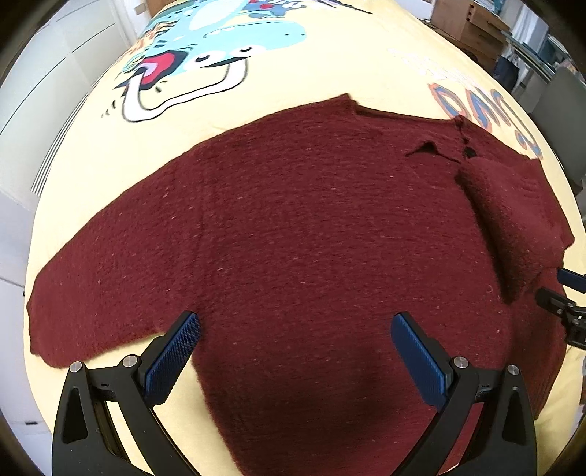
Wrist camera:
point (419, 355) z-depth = 2.9 inches.
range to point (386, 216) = 7.0 inches.
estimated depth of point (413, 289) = 6.3 inches.
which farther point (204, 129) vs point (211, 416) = Point (204, 129).
